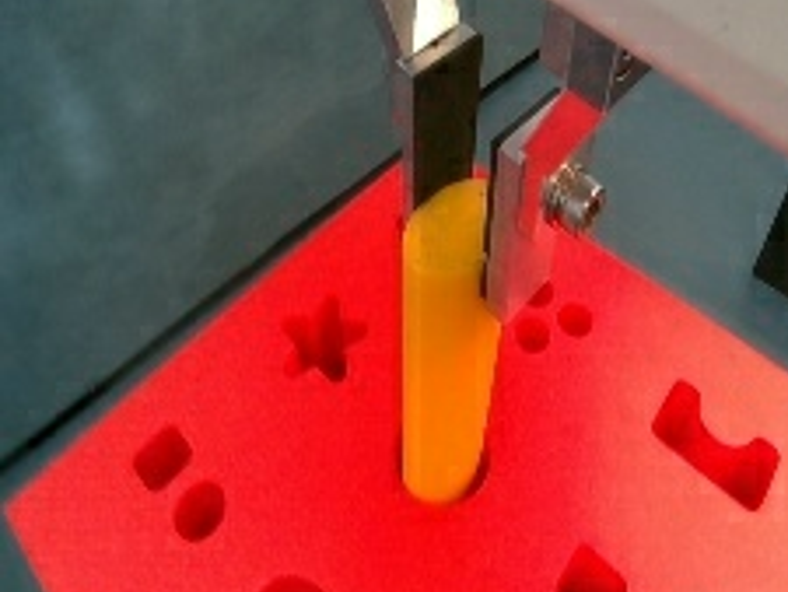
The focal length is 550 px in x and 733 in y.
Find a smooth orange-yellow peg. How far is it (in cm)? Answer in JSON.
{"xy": [450, 348], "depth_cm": 15.3}
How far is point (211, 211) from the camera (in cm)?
30.9
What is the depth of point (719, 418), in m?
0.209
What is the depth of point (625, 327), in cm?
23.2
